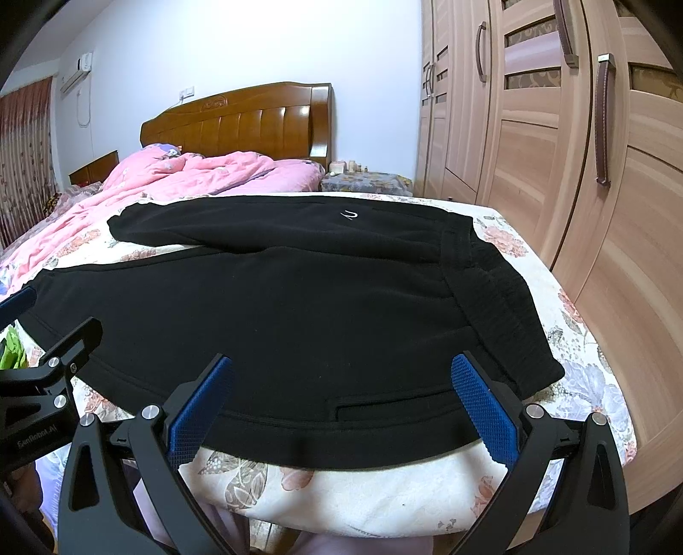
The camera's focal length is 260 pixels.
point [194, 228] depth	15.4 inches.
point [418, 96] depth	54.5 inches.
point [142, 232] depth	16.5 inches.
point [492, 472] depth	4.8 inches.
